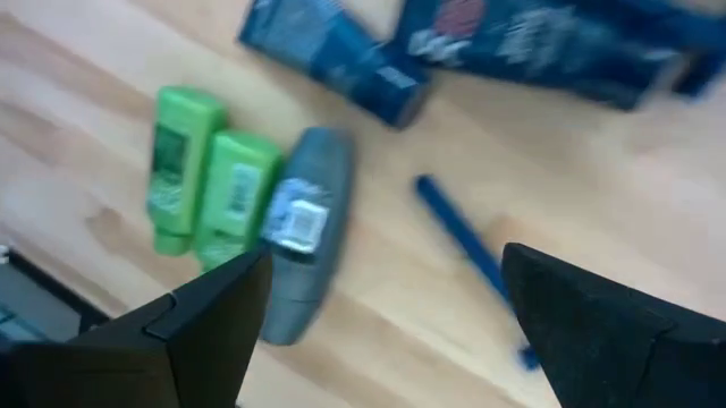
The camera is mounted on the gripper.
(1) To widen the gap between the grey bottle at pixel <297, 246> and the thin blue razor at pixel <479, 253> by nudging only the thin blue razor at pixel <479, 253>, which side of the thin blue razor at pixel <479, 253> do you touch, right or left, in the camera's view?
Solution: Left
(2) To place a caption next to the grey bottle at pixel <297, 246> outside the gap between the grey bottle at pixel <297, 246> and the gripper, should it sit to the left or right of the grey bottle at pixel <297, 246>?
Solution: Left
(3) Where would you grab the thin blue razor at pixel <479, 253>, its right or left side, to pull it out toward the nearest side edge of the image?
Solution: Right
